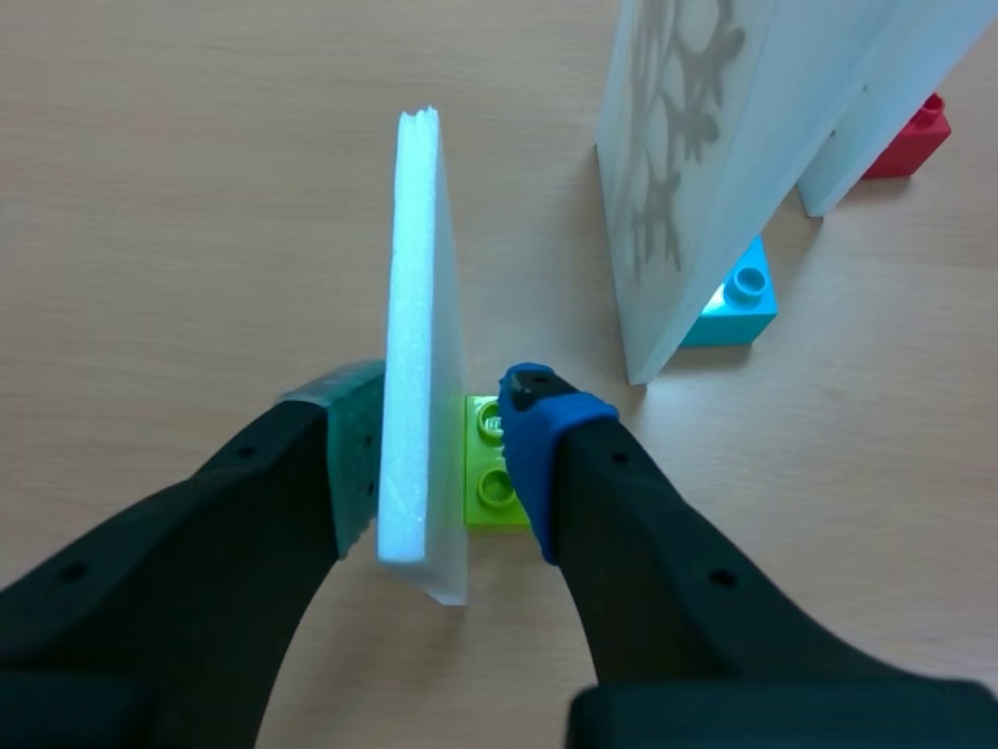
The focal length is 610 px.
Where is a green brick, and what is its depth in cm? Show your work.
Position in the image: (493, 470)
Opposite edges: (492, 394), (496, 527)
Size in pixels = sqrt((496 - 492)^2 + (527 - 394)^2) = 133 px
Actual size: about 3.4 cm
Distance = focal length * actual size / size in pixels = 610 * 3.4 / 133 = 15.6 cm
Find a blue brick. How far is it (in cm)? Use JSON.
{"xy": [733, 305], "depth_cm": 16.1}
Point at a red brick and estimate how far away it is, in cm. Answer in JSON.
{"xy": [913, 139], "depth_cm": 18.0}
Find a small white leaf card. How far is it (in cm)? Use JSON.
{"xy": [417, 344], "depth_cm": 7.8}
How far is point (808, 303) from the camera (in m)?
0.182
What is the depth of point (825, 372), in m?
0.174
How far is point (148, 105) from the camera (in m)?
0.220
